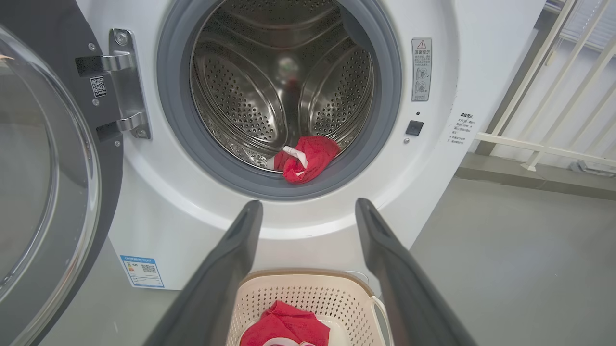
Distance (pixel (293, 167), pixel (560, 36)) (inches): 71.5
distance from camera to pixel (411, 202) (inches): 17.0
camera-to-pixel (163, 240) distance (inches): 17.6
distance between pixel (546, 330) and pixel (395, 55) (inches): 35.5
